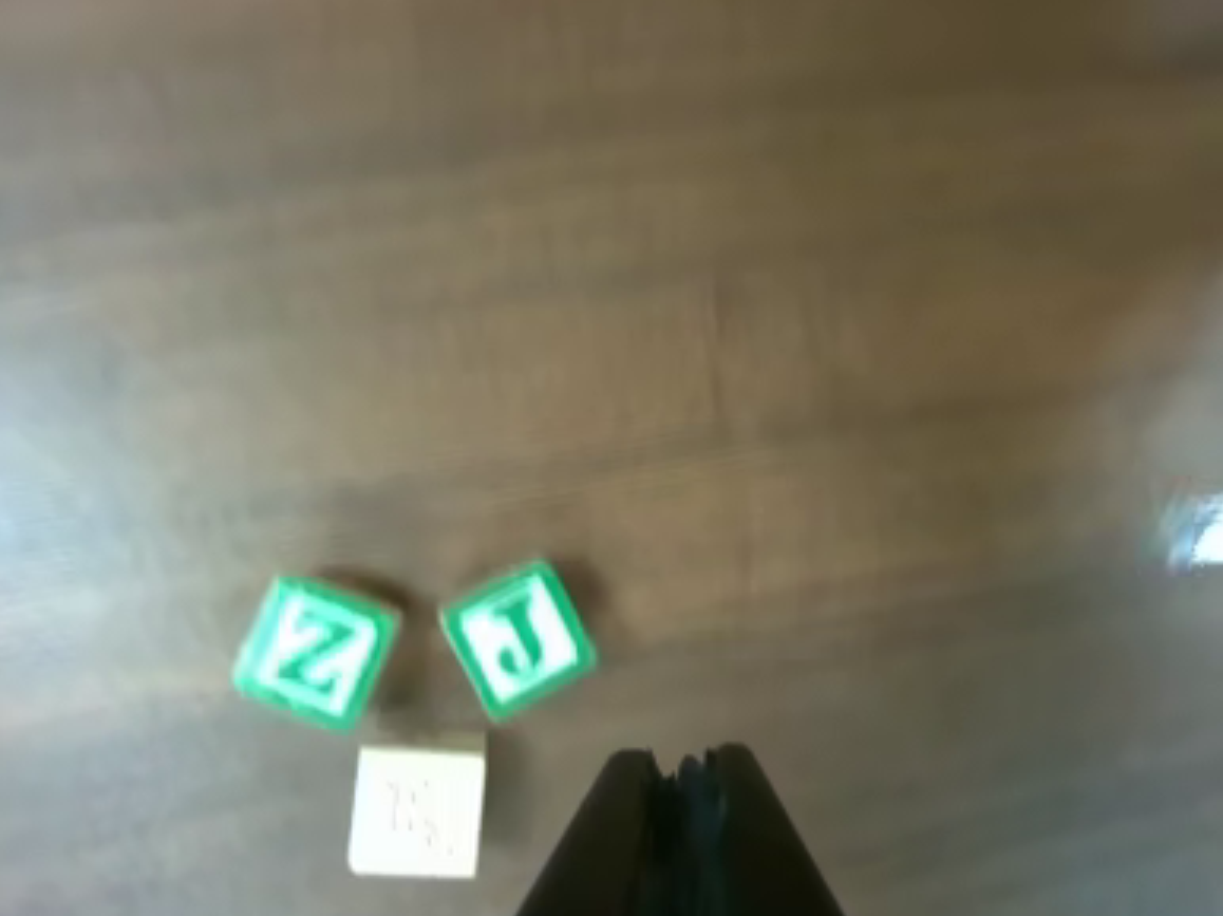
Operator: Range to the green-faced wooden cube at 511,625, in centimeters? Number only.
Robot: 25.4
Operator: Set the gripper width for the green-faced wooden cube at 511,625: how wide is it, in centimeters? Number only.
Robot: 3.1
